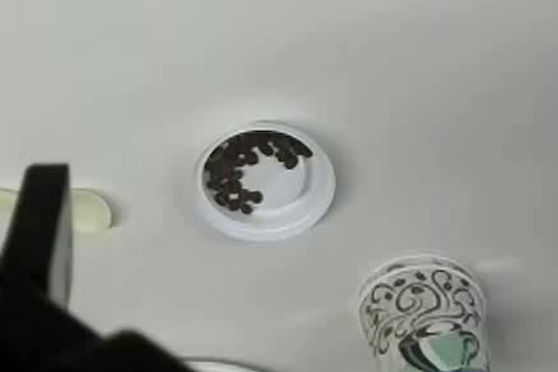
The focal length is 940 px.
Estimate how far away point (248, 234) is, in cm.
63.8
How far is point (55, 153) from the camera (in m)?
0.633
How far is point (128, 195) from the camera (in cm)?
64.5
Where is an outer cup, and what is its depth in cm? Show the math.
Location: (418, 293)
Opposite edges: (364, 335), (484, 324)
Size in the image = sqrt((484 - 364)^2 + (335 - 324)^2) = 121 px
Actual size: about 8.3 cm
Distance from the camera = focal length * actual size / size in the image = 940 * 8.3 / 121 = 64.5 cm
